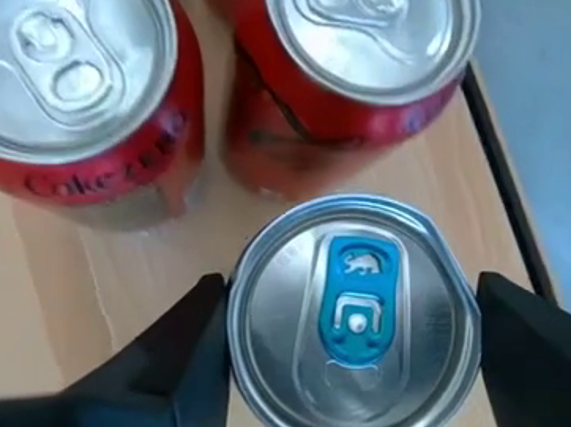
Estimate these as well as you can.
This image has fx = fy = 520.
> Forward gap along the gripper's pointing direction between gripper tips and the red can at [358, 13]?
36 millimeters.
